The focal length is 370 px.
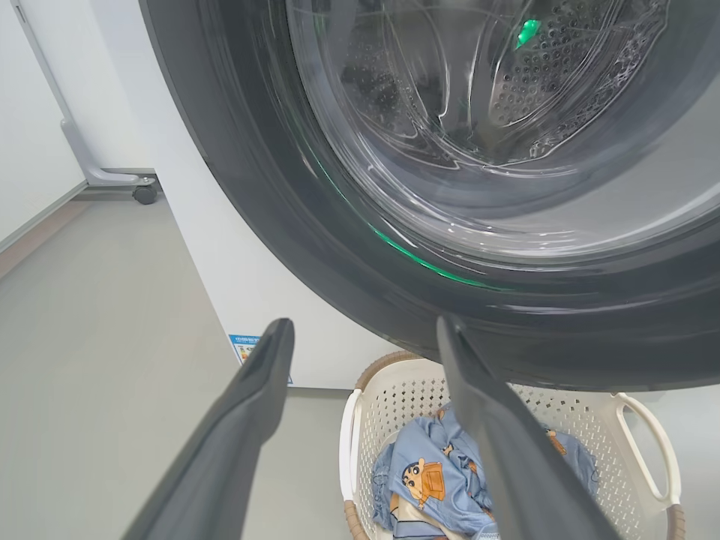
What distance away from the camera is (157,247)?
815 mm

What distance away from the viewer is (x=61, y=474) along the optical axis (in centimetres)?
42.6

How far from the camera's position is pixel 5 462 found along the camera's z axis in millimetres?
435

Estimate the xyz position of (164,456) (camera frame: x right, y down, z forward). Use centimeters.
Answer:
(-24.9, 23.8, 45.2)

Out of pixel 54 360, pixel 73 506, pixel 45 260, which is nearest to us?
pixel 73 506

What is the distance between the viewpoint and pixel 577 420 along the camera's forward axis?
41.4 cm

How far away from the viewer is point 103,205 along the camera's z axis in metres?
0.969

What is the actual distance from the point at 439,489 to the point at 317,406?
194mm

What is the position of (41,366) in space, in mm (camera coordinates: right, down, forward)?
(-495, 150, 549)

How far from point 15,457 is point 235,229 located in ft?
1.436

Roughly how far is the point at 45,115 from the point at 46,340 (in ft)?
1.975

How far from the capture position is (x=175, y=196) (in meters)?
0.334

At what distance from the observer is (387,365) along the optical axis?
40.9 cm

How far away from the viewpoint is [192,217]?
348 mm

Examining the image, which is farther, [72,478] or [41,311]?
[41,311]

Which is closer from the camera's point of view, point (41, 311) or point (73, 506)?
point (73, 506)

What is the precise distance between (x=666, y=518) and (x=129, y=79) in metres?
0.541

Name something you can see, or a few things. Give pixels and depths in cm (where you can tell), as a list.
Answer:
- basket (403,398): 44.8 cm
- washing machine (238,256): 37.3 cm
- door (298,196)
- wheeled frame leg (133,184): 98.1 cm
